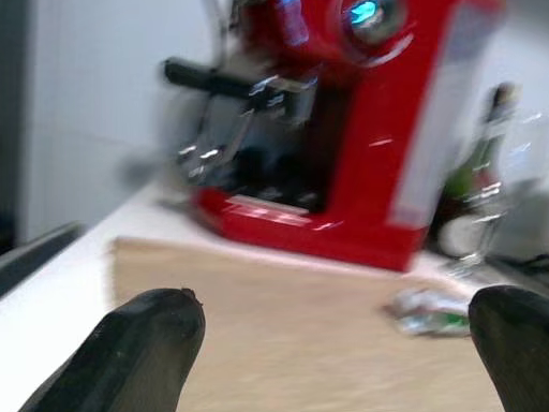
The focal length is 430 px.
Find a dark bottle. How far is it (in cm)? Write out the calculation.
Location: (456, 232)
Edge pixels: (446, 255), (511, 83)
Apparent size = sqrt((511 - 446)**2 + (255 - 83)**2) = 184 px
Real size ~ 23.6 cm
Distance from the camera = focal length * real size / apparent size = 430 * 23.6 / 184 = 55.2 cm
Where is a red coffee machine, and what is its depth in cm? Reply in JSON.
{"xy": [370, 77], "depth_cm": 40.1}
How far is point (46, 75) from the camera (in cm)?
55.2
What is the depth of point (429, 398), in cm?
23.2
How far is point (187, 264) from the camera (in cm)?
32.7
